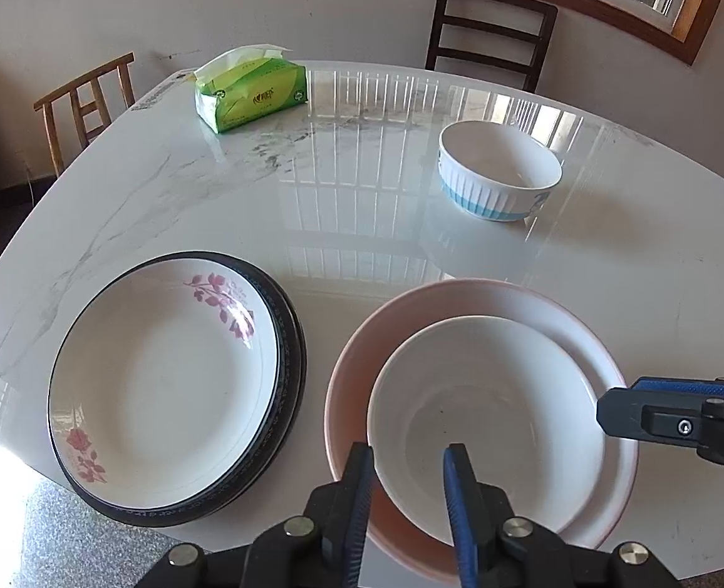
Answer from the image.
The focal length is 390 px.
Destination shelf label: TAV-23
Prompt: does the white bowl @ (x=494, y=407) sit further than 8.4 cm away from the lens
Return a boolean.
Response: true

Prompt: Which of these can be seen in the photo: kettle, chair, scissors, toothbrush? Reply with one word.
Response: Chair

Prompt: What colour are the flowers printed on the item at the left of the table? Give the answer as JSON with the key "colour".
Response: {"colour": "pink"}

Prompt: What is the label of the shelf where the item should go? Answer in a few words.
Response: Shelf TAV-23

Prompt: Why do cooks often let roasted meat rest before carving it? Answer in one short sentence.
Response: Resting helps the meat keep more of its juices when it is cut.

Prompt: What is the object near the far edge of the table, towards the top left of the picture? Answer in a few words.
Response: a pack of tissues

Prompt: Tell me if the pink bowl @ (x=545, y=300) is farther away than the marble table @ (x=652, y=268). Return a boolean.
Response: false

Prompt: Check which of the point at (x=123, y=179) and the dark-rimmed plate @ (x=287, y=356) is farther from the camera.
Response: the point at (x=123, y=179)

